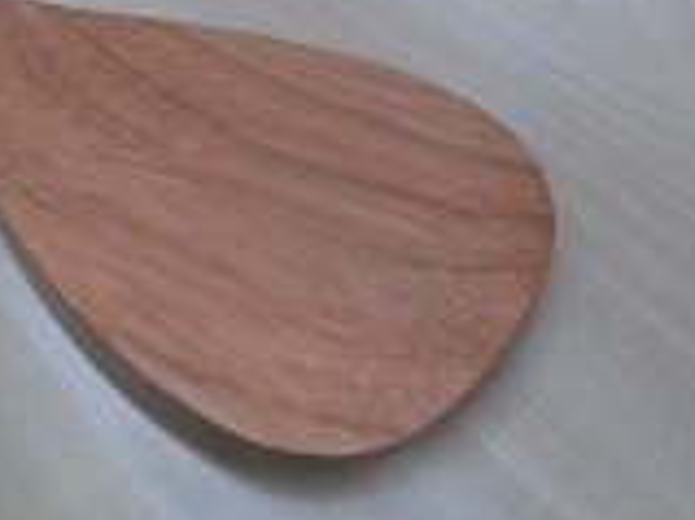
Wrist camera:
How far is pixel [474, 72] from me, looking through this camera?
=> 7.4in
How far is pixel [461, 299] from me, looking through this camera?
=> 6.1in
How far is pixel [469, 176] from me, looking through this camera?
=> 6.6in
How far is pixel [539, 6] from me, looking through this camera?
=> 7.9in
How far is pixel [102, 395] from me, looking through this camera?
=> 5.8in
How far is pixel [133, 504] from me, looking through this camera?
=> 5.4in
